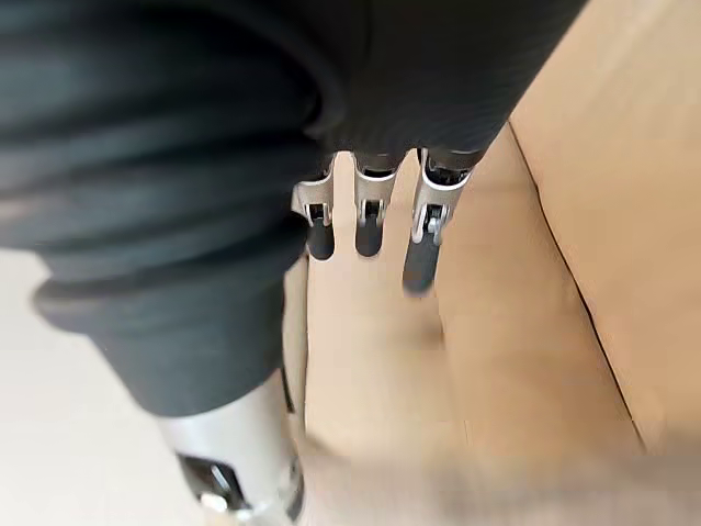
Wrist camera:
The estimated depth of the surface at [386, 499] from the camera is 328 mm.
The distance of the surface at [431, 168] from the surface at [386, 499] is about 342 mm.
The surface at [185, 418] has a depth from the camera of 62 mm.
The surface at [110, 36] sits 36 mm from the camera.
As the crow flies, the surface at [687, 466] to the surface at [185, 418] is 346 mm.
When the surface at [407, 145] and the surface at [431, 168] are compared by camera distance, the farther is the surface at [431, 168].
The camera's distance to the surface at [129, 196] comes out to 45 mm.
